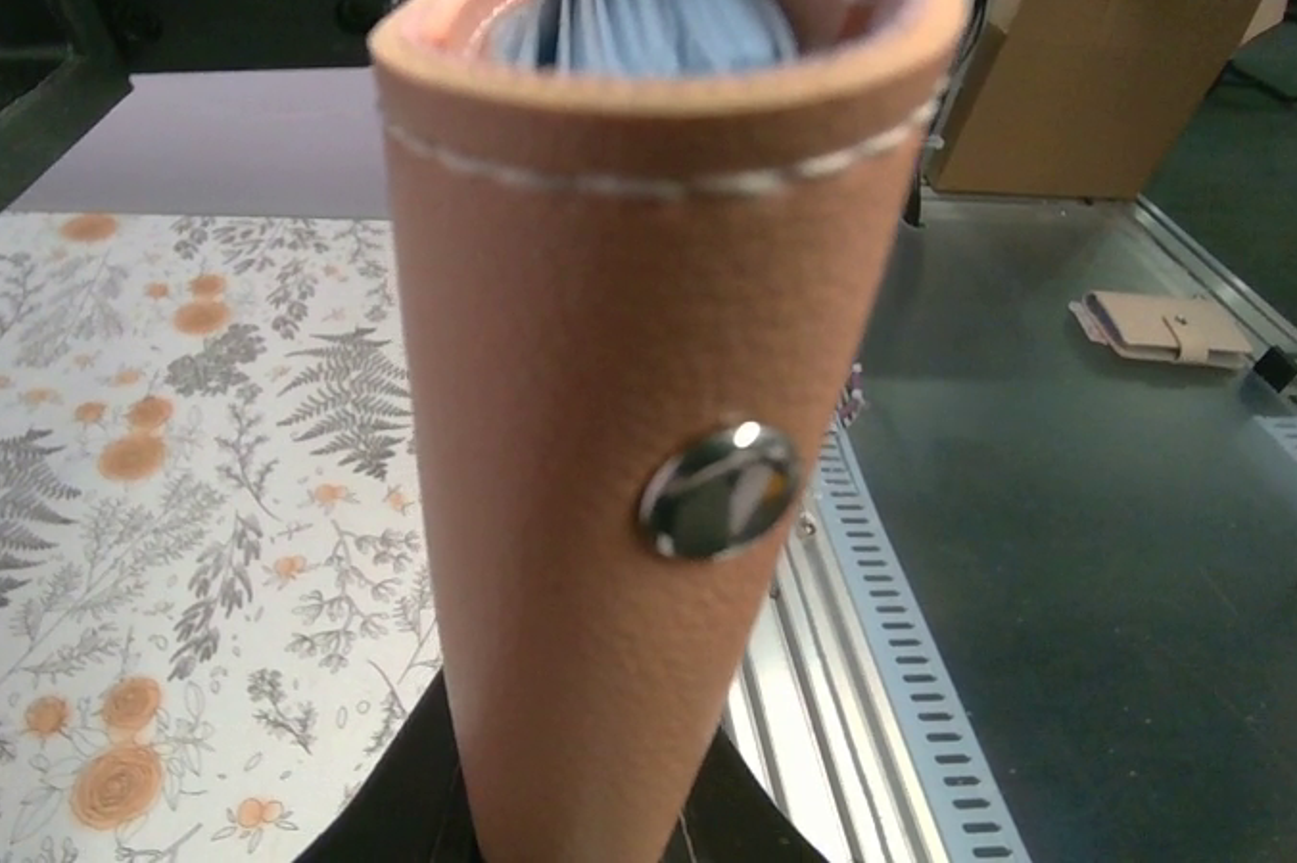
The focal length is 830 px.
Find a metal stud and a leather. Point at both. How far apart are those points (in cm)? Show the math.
Metal stud: pixel (722, 489), depth ~ 5.0 cm
Leather: pixel (643, 221), depth ~ 4.1 cm
Gap across the image ~ 1.5 cm
Depth gap = 5.0 - 4.1 = 0.9 cm
Total distance = sqrt(gap across the image**2 + depth gap**2) = sqrt(1.5**2 + 0.9**2) = 1.7 cm
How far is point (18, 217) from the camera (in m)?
0.717
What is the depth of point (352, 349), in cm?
62.4
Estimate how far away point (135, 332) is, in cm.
62.0
